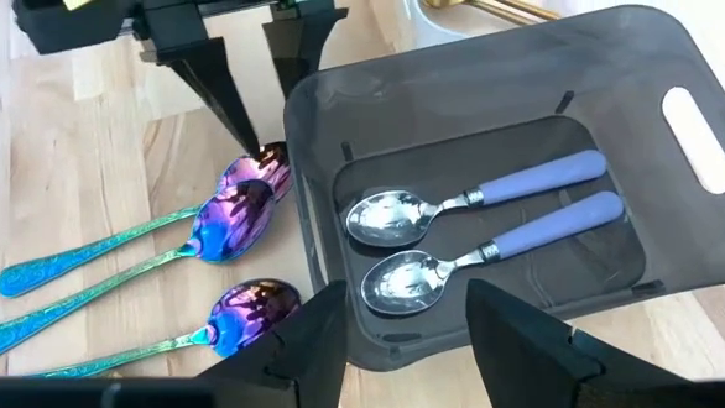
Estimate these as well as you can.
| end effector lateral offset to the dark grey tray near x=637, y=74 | Right 12.8 centimetres |
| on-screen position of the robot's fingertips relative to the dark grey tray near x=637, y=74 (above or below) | Below |
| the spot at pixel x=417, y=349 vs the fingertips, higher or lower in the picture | Lower |
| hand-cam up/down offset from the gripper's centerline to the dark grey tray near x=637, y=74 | Up 5.6 centimetres |
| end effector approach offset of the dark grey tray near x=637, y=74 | 12.9 centimetres |
